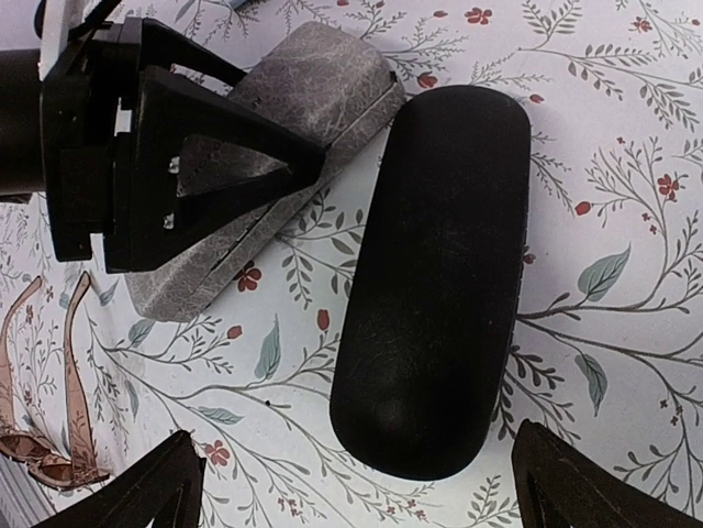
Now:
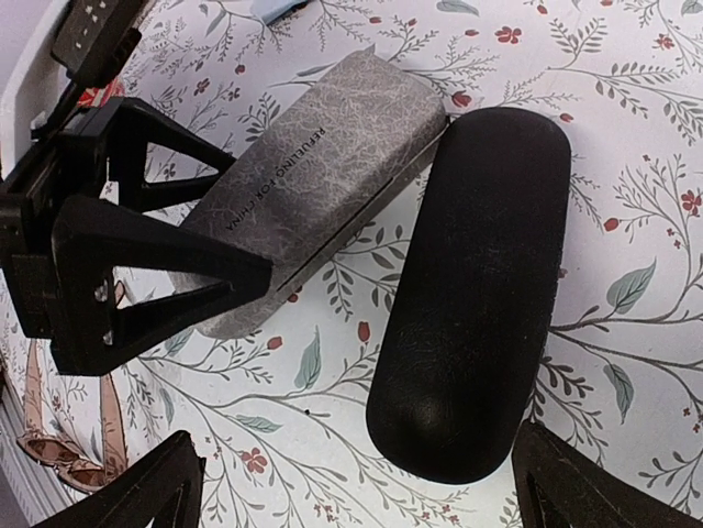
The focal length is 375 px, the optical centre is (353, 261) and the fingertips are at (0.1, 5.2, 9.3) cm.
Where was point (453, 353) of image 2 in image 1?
[414, 343]
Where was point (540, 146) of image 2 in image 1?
[496, 123]
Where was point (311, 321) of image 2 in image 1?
[271, 309]
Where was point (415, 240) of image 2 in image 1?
[370, 223]
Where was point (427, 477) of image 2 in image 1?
[395, 474]
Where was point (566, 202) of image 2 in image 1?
[527, 181]
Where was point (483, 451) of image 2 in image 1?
[454, 446]
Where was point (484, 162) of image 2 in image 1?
[443, 141]
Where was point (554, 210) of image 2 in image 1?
[514, 189]
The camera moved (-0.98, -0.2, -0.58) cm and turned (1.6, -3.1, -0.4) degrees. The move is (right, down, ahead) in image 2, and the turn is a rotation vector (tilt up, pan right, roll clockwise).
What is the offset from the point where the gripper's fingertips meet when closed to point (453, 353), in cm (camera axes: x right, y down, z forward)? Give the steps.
Match in image 1: (414, 343)
Lens distortion: too large to triangulate
Depth ≈ 12.5 cm
Right of the camera ≈ 3.5 cm
Down from the camera ≈ 3.2 cm
From the fingertips = (right, down, depth) − fingertips = (3.5, 3.2, 12.5) − (0.1, 5.2, 9.3) = (3.4, -2.0, 3.2) cm
Between the fingers? no
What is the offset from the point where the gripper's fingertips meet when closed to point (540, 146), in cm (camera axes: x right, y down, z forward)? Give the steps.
Match in image 1: (496, 123)
Lens distortion: too large to triangulate
Depth ≈ 13.2 cm
Right of the camera ≈ 7.5 cm
Down from the camera ≈ -4.6 cm
From the fingertips = (right, down, depth) − fingertips = (7.5, -4.6, 13.2) − (0.1, 5.2, 9.3) = (7.4, -9.8, 3.9) cm
Between the fingers? no
